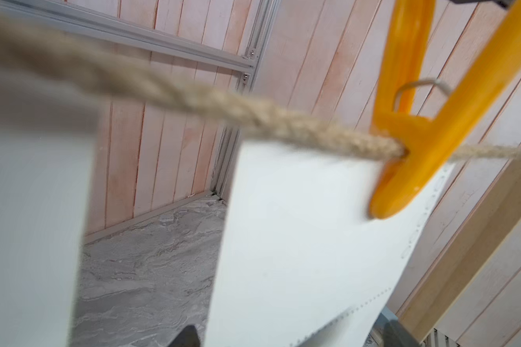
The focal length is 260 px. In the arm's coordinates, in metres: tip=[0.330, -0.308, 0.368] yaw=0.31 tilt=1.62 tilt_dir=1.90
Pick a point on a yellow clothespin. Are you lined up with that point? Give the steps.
Yellow clothespin: at (430, 125)
Spot straight below the gripper: (292, 332)
Error right in the image ~ 0.009 m
Error up in the image ~ -0.004 m
Image right, in the arm's axes = (cos(yaw), sin(yaw)) = (cos(0.31), sin(0.31)) = (0.952, 0.305)
Image up, in the arm's axes = (-sin(yaw), cos(yaw)) = (-0.305, 0.952)
Move = error right * image right + error up * image up = 0.009 * (0.952, 0.305) + (-0.004) * (-0.305, 0.952) = (0.010, -0.001) m
New position = tip + move = (0.330, -0.308) + (0.010, -0.001) = (0.340, -0.309) m
Distance to move = sqrt(0.010**2 + (-0.001)**2) = 0.010 m
Lined up (within 0.02 m)? 0.010 < 0.02, so yes
